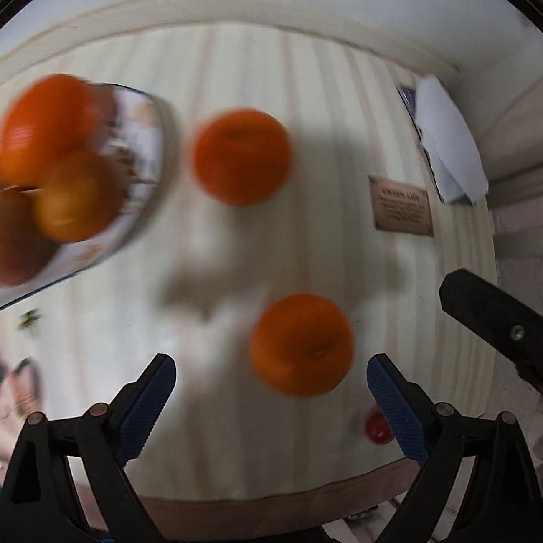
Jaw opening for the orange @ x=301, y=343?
approx. 0.058 m
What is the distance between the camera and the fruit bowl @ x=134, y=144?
approx. 0.135 m
